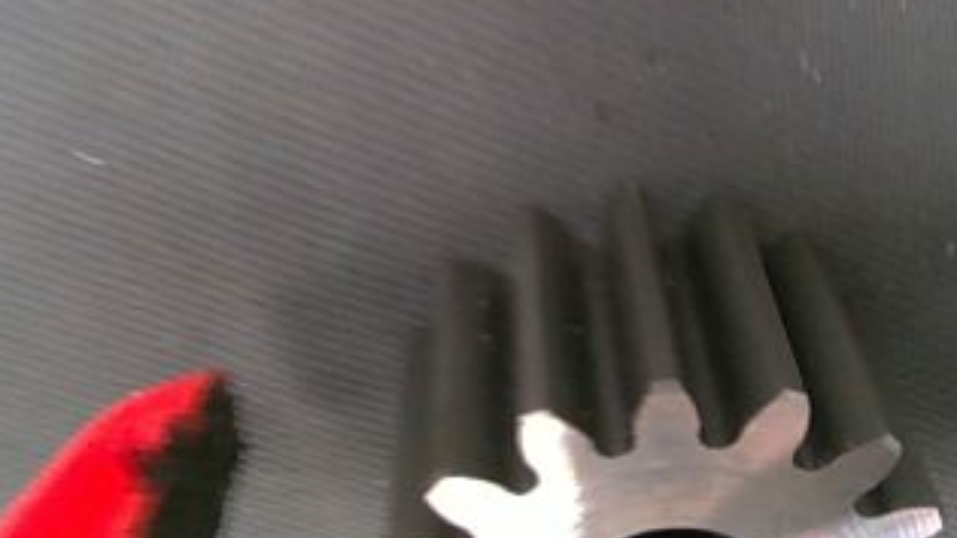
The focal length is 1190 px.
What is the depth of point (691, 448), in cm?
7.7
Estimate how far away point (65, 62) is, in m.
0.087
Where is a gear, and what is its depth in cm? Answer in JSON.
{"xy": [682, 518], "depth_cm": 8.0}
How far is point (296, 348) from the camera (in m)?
0.102
